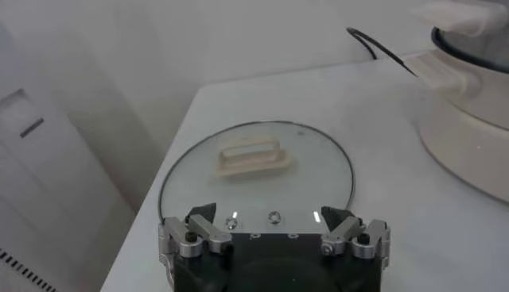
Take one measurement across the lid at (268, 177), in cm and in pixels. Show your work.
Real size ≈ 28.3 cm
Opposite edges: (166, 177), (354, 177)
Size in the image = 354 - 166 = 188 px
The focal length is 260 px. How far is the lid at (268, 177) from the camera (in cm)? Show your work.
Depth = focal length × real size / size in the image = 260 × 28.3 / 188 = 39.1 cm
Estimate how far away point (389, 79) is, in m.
0.560
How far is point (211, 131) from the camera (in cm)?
51.0
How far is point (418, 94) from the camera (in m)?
0.498
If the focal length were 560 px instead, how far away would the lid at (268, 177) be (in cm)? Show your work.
Depth = focal length × real size / size in the image = 560 × 28.3 / 188 = 84.3 cm
